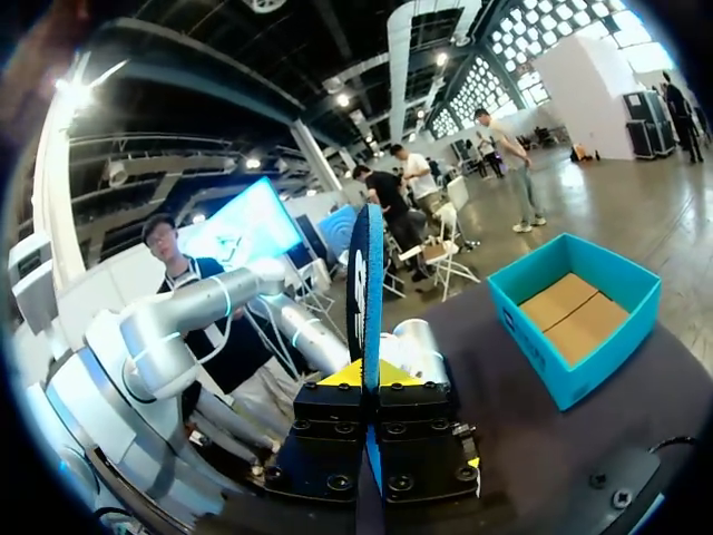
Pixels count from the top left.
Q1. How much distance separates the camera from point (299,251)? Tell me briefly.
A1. That's 4.70 m.

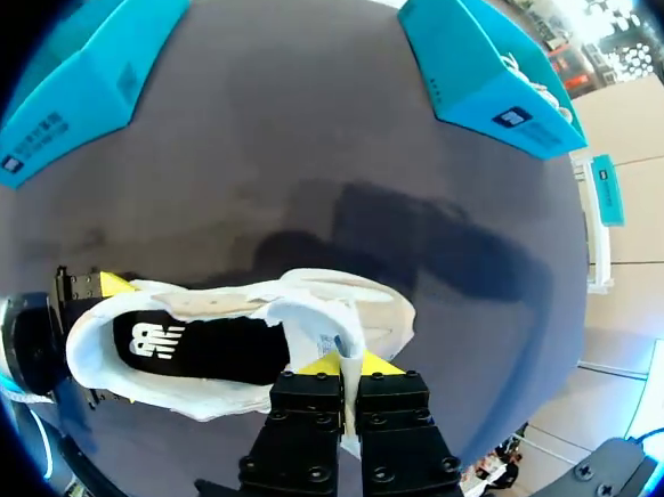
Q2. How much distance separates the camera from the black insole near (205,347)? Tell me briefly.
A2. That's 0.17 m.

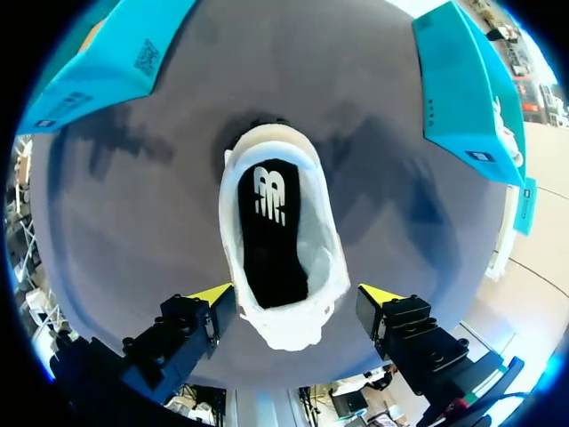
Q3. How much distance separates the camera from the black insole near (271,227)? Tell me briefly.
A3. That's 0.19 m.

